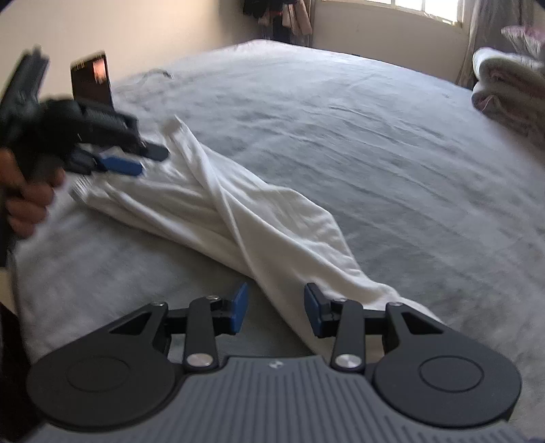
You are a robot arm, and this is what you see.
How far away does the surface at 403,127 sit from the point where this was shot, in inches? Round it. 16 in
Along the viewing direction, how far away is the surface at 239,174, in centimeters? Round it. 27 cm
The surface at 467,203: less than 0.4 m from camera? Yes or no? Yes
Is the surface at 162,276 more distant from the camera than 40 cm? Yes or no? No
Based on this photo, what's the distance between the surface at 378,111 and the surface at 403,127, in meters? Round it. 0.08 m
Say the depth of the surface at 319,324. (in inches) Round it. 4 in
